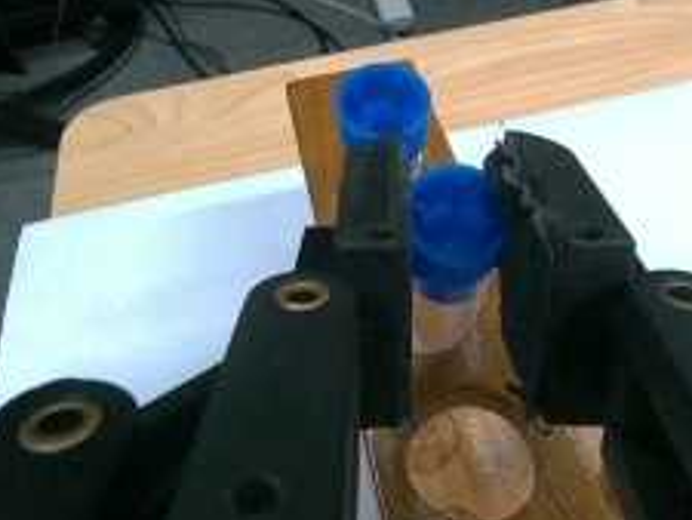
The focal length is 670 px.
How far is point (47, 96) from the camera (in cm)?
127.7
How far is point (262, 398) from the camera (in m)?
0.057
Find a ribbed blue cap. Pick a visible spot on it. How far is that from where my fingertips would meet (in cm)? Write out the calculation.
Where the fingertips would meet: pixel (447, 214), depth ≈ 11.4 cm
Ribbed blue cap: pixel (456, 220), depth ≈ 9.3 cm
Ahead = object depth - fingertip depth = 9.3 - 11.4 = -2.1 cm
Right of the fingertips ≈ 0.0 cm
Down from the fingertips ≈ 0.0 cm
Total distance = √(ahead² + right² + down²) = √((-2.1)² + 0.0² + 0.0²) = 2.1 cm
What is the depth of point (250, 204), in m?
0.265
